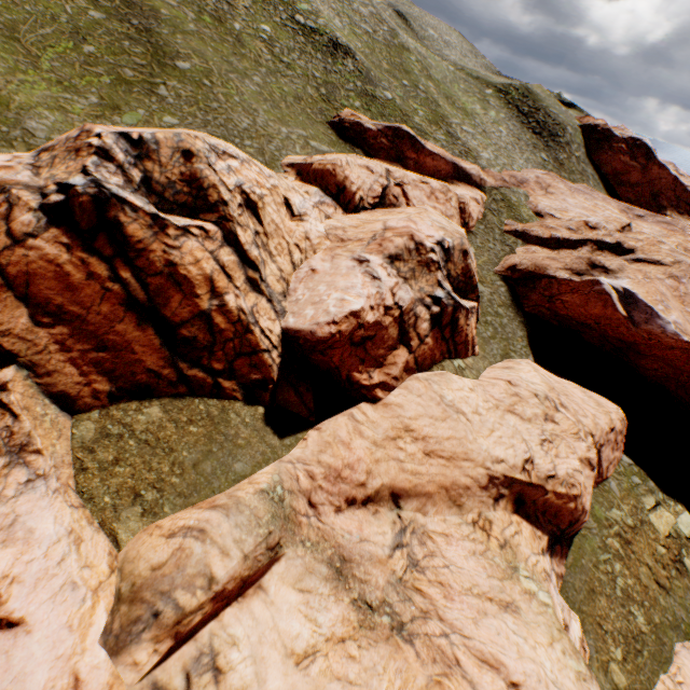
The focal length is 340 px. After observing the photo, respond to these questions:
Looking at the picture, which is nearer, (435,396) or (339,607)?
(339,607)

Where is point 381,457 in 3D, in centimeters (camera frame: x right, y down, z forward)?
(174, 542, 1661)

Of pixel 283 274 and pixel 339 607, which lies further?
pixel 283 274

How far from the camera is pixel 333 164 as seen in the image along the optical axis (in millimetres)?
25891

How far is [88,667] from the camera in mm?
9438

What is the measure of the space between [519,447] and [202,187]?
68.1ft

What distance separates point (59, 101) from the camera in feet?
70.2

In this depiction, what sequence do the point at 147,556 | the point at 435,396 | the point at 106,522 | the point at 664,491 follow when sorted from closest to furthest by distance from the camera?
the point at 147,556
the point at 106,522
the point at 435,396
the point at 664,491

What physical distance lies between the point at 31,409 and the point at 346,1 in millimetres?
62375

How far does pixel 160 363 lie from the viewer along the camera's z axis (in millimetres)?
15172

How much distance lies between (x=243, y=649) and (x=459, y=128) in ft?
175

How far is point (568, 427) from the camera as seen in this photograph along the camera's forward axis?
21.2 m

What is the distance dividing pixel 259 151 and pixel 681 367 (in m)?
38.1

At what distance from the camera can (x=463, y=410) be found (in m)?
19.1

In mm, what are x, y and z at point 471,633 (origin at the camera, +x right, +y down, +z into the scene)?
(4466, 10168, 12164)

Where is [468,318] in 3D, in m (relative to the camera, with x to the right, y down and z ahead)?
(8.20, -1.75, 22.91)

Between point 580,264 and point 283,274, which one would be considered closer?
point 283,274

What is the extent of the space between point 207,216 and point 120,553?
46.1 ft

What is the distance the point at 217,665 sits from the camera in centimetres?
1082

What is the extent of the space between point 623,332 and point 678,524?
556 inches

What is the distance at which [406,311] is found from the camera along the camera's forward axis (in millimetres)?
19344

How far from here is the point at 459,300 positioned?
21.9 metres

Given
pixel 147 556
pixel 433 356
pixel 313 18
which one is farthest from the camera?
pixel 313 18
